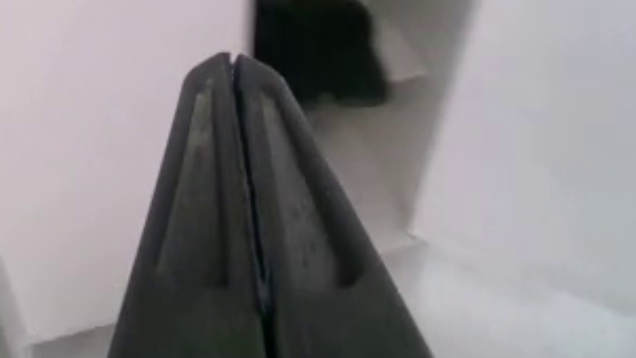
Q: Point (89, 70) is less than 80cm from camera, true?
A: yes
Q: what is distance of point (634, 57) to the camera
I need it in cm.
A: around 49cm
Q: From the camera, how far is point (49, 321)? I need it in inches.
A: around 21in
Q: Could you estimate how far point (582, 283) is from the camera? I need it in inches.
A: around 25in
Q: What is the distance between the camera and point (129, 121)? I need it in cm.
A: around 43cm
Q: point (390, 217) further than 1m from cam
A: no
